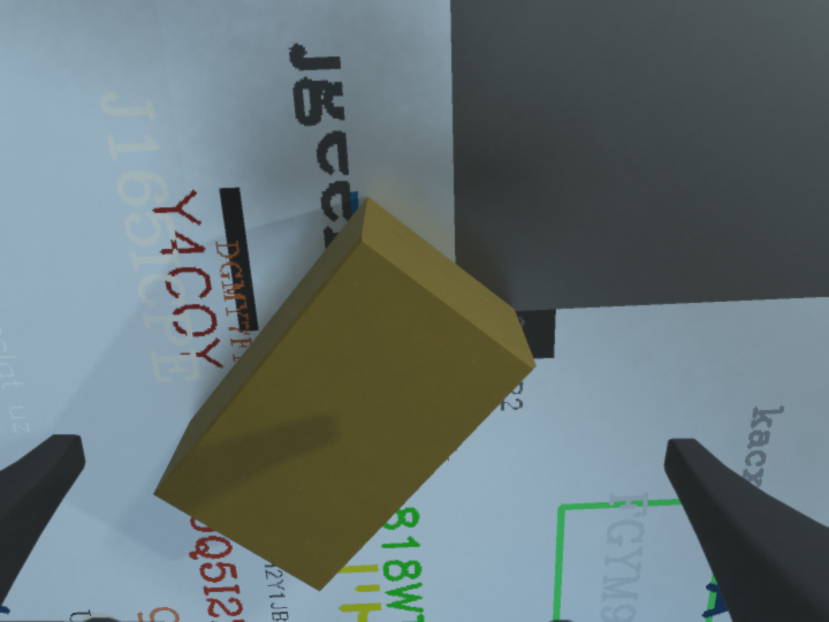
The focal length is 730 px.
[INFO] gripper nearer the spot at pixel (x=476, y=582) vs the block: the block
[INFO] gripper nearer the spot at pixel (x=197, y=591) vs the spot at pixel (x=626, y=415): the spot at pixel (x=626, y=415)
